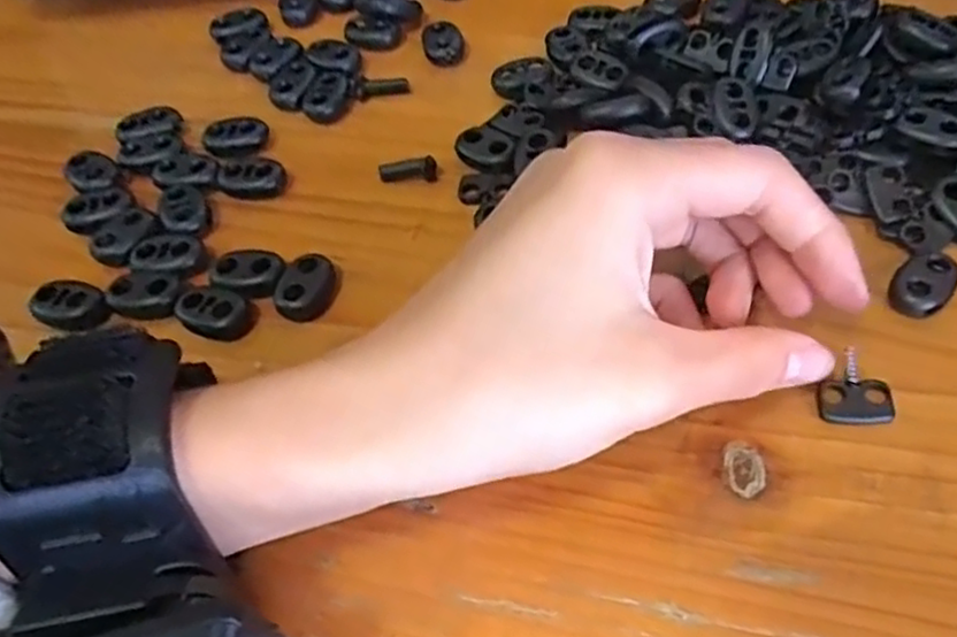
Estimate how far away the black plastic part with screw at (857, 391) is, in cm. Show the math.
Opposite edges: (816, 397), (893, 398)
Physical size: about 1.9 cm
Apparent size = sqrt((893 - 816)^2 + (398 - 397)^2) = 77 px
Focal length: about 780 px
Depth = focal length * physical size / apparent size = 780 * 1.9 / 77 = 19.2 cm
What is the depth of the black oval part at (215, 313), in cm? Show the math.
Opposite edges: (175, 303), (254, 325)
Physical size: about 2.4 cm
Apparent size = sqrt((254 - 175)^2 + (325 - 303)^2) = 82 px
Depth = focal length * physical size / apparent size = 780 * 2.4 / 82 = 22.8 cm
